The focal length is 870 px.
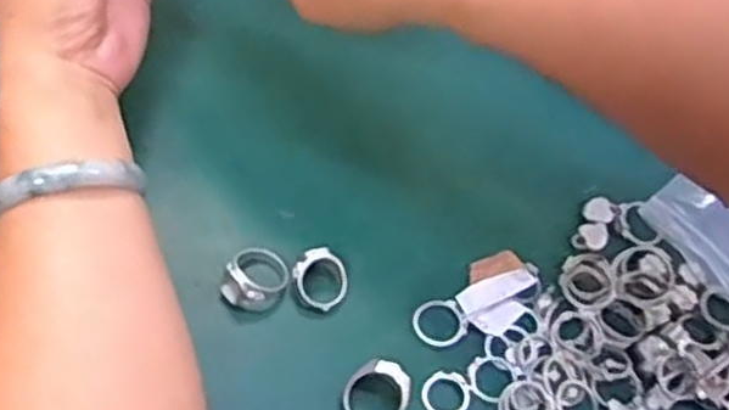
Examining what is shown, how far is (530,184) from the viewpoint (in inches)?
17.04

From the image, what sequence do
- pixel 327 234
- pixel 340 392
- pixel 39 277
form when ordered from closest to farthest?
1. pixel 39 277
2. pixel 340 392
3. pixel 327 234

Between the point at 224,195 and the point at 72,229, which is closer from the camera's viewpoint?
the point at 72,229

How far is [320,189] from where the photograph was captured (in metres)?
0.412

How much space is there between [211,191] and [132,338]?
11.3 cm

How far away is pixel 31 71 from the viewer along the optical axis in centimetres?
33.6

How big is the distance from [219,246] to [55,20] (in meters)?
0.121

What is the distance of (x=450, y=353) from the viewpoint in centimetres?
38.2

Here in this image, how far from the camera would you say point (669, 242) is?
42.2 centimetres

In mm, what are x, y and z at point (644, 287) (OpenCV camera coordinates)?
(120, 38, 410)

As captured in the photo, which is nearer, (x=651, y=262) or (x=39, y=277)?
(x=39, y=277)

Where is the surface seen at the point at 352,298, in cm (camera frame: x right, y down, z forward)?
(-0.6, 4.2, 38.7)

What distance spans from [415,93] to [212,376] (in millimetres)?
173

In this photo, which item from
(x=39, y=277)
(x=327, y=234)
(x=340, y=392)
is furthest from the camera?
(x=327, y=234)

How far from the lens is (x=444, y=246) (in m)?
0.408

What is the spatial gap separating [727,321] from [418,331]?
137mm

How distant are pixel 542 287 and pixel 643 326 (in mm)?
44

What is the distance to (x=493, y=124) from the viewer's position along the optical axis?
1.443ft

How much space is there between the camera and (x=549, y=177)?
1.431ft

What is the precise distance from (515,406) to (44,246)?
0.668 feet

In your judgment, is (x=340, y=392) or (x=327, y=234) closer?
(x=340, y=392)

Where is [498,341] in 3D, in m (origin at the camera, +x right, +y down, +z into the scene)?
(0.056, 0.060, 0.389)

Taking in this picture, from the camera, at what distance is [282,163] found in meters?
0.415
